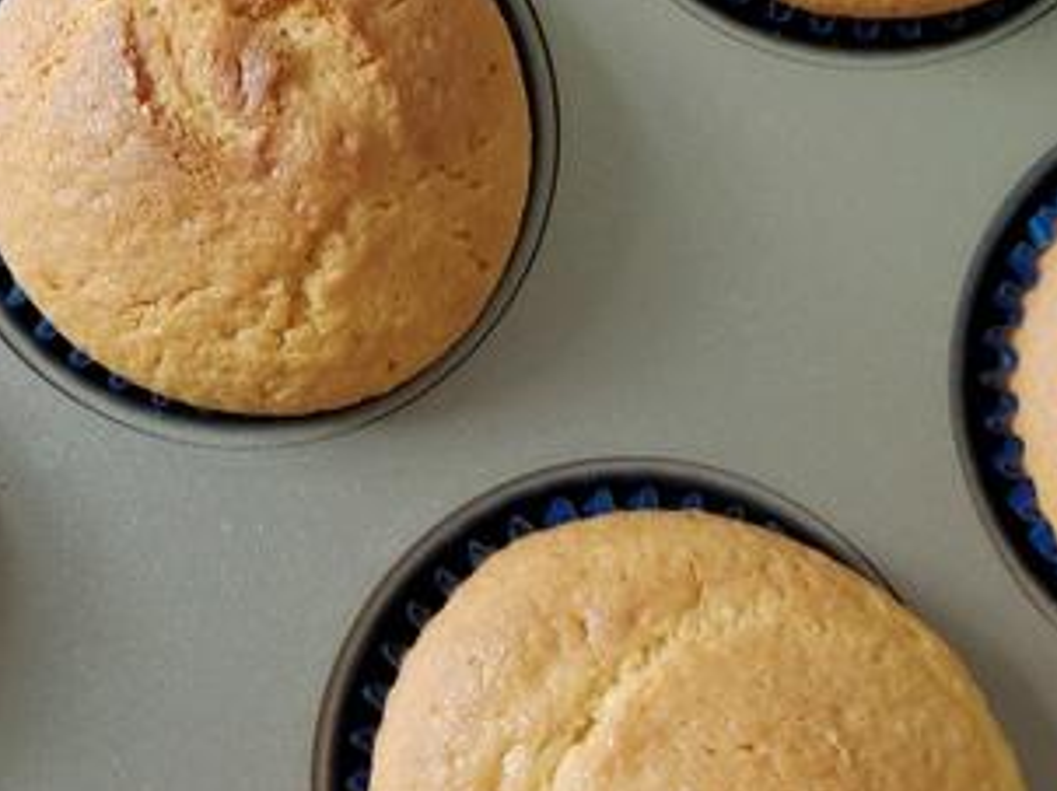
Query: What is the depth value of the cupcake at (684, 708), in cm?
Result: 32.9 cm
